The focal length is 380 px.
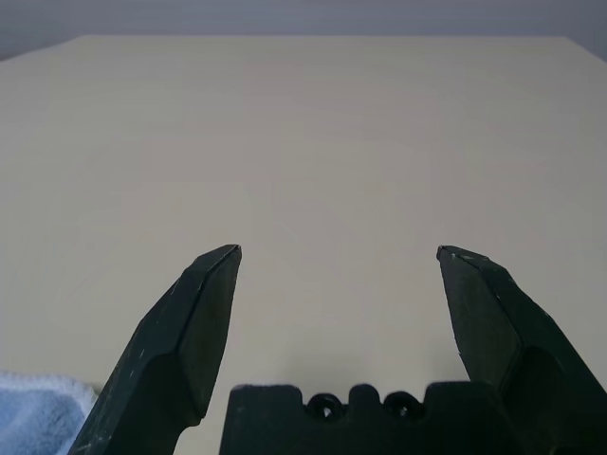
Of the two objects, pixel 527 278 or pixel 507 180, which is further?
pixel 507 180

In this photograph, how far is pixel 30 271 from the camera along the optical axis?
249mm

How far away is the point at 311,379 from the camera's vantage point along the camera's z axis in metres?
0.187

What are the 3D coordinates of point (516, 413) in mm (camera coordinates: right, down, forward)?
(47, 40, 79)

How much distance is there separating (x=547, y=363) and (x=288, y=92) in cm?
48.3

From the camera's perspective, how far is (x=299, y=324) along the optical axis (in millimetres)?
215

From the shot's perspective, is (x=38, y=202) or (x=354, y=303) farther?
(x=38, y=202)

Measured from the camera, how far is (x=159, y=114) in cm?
46.5

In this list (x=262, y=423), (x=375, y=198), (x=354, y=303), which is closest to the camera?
(x=262, y=423)

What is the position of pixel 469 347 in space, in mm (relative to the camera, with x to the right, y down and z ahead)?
(45, 32, 98)

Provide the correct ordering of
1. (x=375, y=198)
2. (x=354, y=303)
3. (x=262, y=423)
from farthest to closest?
(x=375, y=198)
(x=354, y=303)
(x=262, y=423)

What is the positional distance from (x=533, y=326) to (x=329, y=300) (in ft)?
0.513

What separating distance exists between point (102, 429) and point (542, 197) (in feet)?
1.162

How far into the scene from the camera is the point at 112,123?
0.451 m

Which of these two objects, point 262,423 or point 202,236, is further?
point 202,236

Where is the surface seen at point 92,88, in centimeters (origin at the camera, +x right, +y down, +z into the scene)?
(-30.2, -20.5, 54.7)

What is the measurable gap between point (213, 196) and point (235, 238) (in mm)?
63

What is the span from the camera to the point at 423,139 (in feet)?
1.295

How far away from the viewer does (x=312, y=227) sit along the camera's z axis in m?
0.288

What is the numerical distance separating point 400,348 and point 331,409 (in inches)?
6.03

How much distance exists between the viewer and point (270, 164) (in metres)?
0.365

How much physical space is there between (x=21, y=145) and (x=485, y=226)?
474 millimetres

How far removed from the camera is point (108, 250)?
26.6 cm
